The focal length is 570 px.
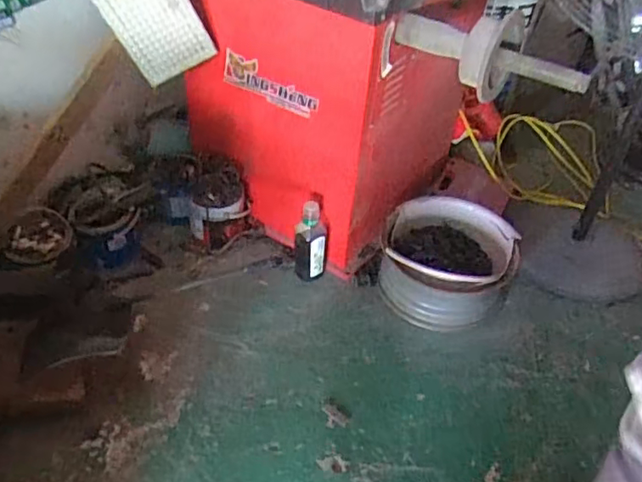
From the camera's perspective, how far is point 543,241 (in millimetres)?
1674

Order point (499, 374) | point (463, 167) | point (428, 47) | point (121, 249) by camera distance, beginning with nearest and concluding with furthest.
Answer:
point (428, 47)
point (499, 374)
point (121, 249)
point (463, 167)

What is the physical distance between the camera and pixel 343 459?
1195mm

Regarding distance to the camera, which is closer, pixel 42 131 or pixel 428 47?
pixel 428 47

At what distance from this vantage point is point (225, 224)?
163.2 centimetres

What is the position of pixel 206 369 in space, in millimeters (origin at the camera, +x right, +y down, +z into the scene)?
(-274, 307, 1362)

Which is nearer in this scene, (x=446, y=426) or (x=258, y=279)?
(x=446, y=426)

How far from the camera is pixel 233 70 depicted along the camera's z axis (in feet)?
4.694

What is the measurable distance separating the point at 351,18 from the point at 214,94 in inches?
20.92

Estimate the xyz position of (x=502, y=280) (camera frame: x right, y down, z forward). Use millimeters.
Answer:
(451, 99, 1429)

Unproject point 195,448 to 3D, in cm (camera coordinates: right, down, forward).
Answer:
(-26.7, 44.2, 121.0)

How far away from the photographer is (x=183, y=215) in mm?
1720

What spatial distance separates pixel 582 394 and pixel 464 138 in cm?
85.2

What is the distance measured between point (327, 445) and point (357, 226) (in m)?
0.590

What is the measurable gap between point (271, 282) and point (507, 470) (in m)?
0.725

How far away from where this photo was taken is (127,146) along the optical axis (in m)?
1.644

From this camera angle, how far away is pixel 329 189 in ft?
4.776

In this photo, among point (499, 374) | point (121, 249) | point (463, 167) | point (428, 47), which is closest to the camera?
point (428, 47)

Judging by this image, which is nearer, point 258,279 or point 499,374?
point 499,374

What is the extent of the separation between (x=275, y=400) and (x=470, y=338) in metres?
0.511

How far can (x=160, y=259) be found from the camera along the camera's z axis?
1.560m

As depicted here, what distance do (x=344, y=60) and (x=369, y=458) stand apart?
2.759 feet

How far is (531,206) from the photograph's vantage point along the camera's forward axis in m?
1.790
